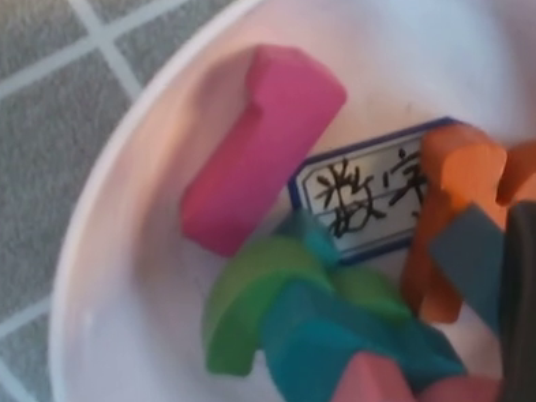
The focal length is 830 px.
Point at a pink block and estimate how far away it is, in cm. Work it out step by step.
Pixel: (257, 143)
Edges: (187, 237), (311, 58)
Span in the image = √((311 - 187)² + (237 - 58)²) = 218 px
Actual span ≈ 3.8 cm
Distance = focal length · actual span / span in the image = 830 · 3.8 / 218 = 14.5 cm
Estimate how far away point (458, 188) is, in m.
0.153
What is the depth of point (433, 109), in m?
0.161
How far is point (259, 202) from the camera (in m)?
0.145
